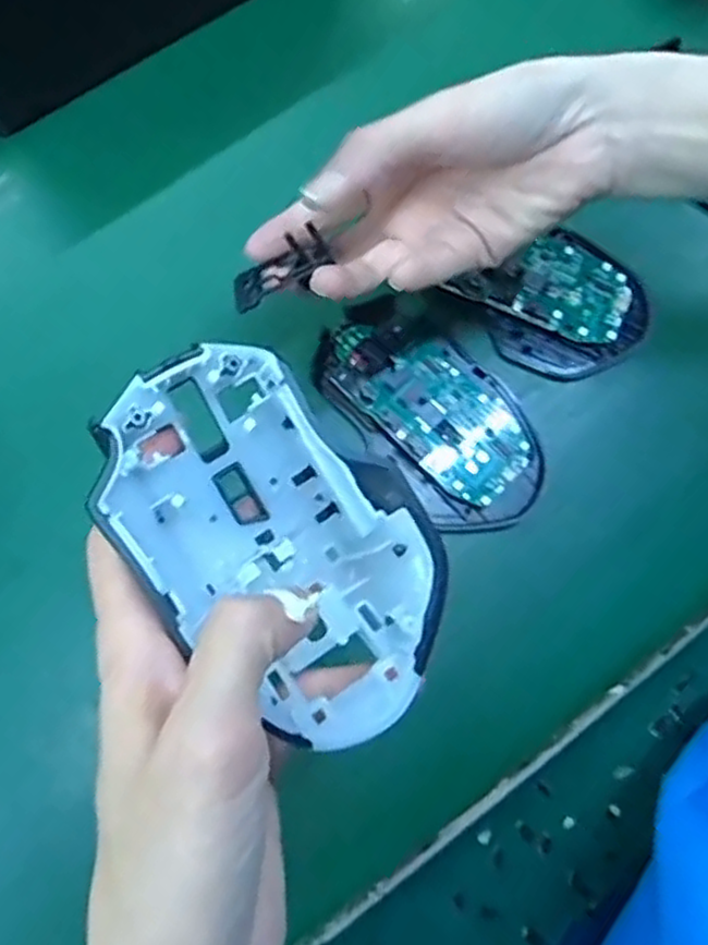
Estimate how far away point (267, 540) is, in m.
0.206
